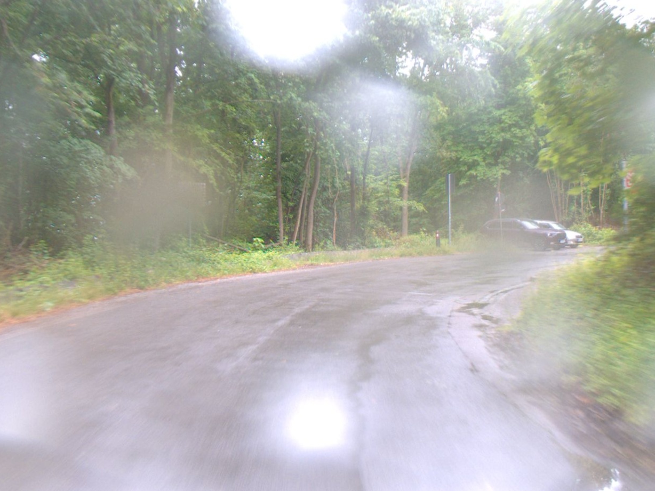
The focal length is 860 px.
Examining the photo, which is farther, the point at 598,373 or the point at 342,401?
the point at 598,373

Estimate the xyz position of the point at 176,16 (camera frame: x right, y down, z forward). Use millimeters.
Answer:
(-3460, -4998, 19550)

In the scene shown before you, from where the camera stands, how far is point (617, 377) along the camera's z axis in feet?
24.5

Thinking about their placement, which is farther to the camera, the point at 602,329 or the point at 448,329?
the point at 448,329

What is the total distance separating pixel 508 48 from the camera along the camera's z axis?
10.9m

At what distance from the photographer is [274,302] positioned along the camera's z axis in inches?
639

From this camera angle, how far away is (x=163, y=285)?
18.7m

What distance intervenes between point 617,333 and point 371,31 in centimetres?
2640

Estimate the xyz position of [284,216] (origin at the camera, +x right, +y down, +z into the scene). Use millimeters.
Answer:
(-2076, -1329, 41644)

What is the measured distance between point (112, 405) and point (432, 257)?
2661 cm

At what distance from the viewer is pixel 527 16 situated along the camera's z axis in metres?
10.7

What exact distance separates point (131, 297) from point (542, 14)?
9137mm

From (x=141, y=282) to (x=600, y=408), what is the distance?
1267 cm

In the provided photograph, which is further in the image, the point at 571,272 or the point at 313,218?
the point at 313,218

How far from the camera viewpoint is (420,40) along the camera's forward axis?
3627cm

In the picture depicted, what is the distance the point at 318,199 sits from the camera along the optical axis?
4128cm

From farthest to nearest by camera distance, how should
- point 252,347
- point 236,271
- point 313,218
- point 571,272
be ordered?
point 313,218 → point 236,271 → point 571,272 → point 252,347

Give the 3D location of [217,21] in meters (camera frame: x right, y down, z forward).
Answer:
(-2.55, -4.95, 19.75)

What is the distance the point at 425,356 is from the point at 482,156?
184 ft

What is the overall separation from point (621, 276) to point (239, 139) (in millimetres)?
39926

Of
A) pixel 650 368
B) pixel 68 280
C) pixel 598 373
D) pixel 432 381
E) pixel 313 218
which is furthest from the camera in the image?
pixel 313 218

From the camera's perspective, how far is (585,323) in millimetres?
10034

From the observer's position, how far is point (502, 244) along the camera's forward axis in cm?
4156
